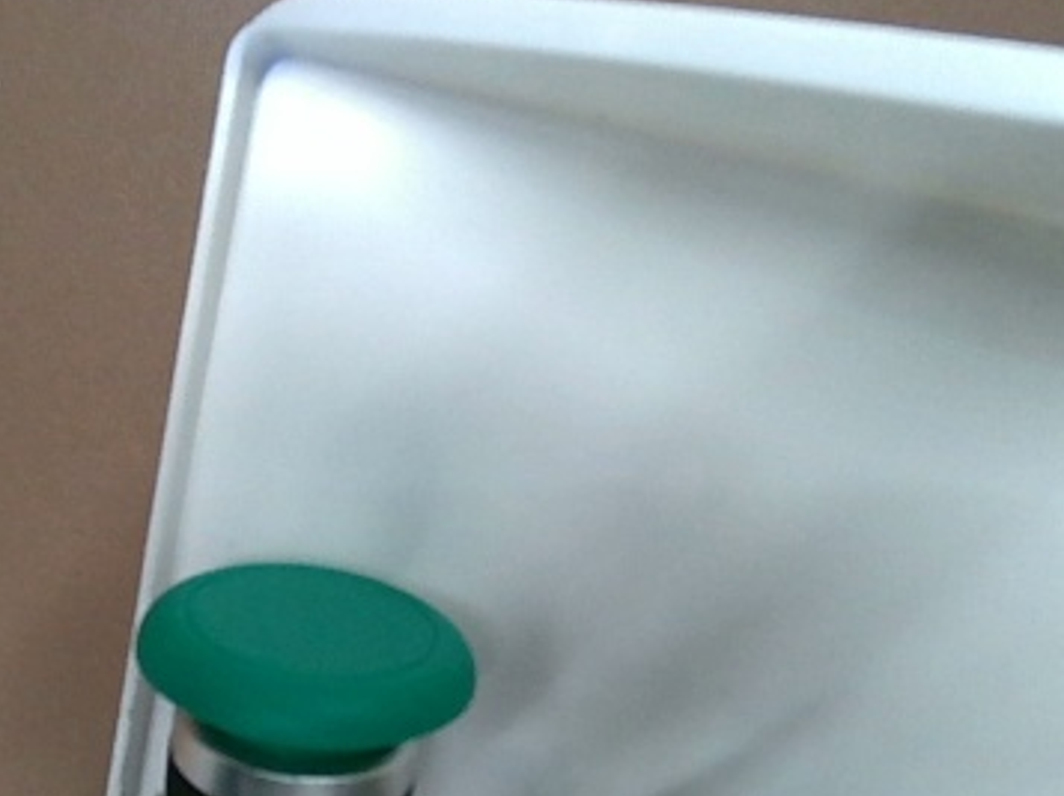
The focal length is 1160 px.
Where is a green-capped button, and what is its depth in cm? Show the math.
Location: (302, 663)
Edge pixels: (141, 667), (472, 667)
Apparent size = 472 − 141 = 331 px
Physical size ≈ 3.7 cm
Distance = focal length × physical size / apparent size = 1160 × 3.7 / 331 = 13.0 cm
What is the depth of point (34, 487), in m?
0.235
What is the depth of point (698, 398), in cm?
13.6
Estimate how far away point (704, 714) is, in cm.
14.7
